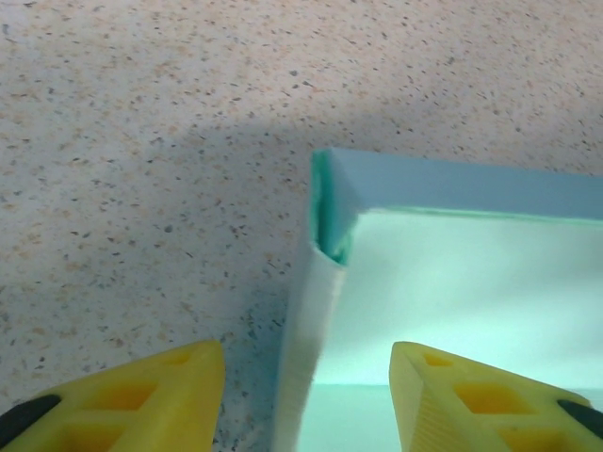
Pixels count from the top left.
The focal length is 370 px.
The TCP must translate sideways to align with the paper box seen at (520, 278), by 7 centimetres right.
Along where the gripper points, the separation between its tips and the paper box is 3 centimetres.
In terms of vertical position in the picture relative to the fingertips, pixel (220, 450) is further down.
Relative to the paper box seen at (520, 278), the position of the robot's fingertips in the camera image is lower.
